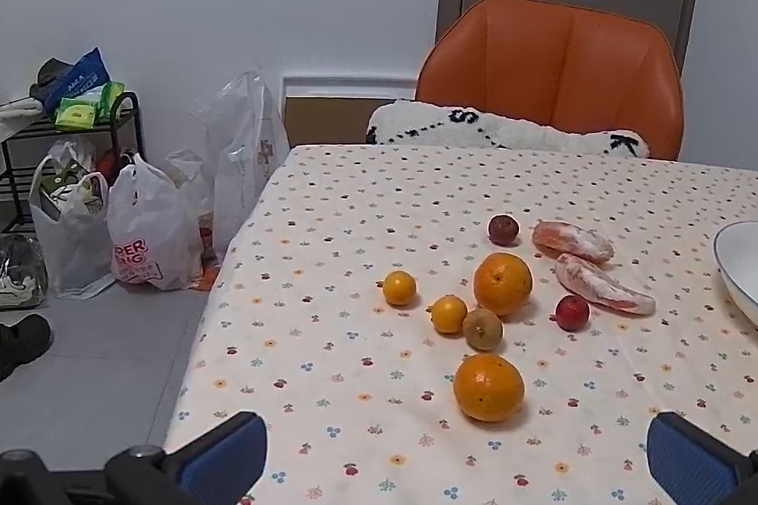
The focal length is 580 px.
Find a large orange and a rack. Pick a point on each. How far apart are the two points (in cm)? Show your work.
Large orange: at (503, 277), depth ≈ 39.7 cm
Rack: at (14, 179), depth ≈ 168.6 cm
Offset in the image plane ≈ 175.0 cm
Depth offset = 168.6 - 39.7 = 128.9 cm
Total distance = √(offset in the image plane² + depth offset²) = √(175.0² + 128.9²) = 217.3 cm
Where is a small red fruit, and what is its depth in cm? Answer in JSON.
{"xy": [572, 312], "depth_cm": 40.4}
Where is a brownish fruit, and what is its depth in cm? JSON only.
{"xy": [481, 326], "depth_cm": 37.2}
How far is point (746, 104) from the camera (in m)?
1.56
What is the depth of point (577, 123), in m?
1.02
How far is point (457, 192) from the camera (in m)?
0.59
